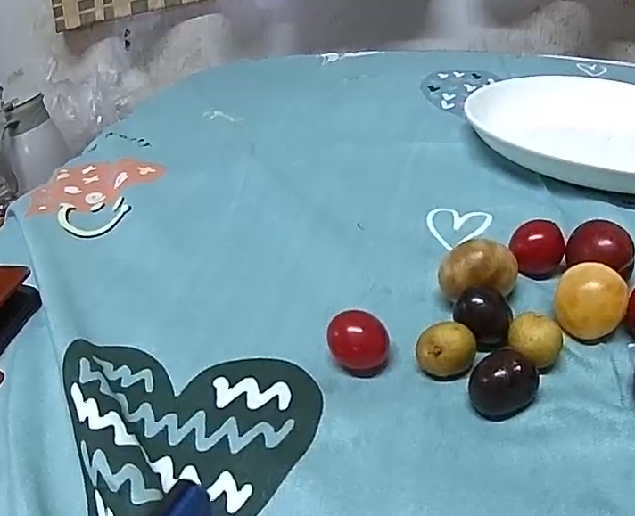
1. For point (284,28) and point (520,316), whose distance to the camera is larger?
point (284,28)
2. Point (68,124) and point (284,28): distance, in m?
0.534
3. Estimate the camera's range to point (584,401). (in m)
0.215
4. Tell me how far into the scene point (237,205) sits, measured from the camera. (in m)
0.413
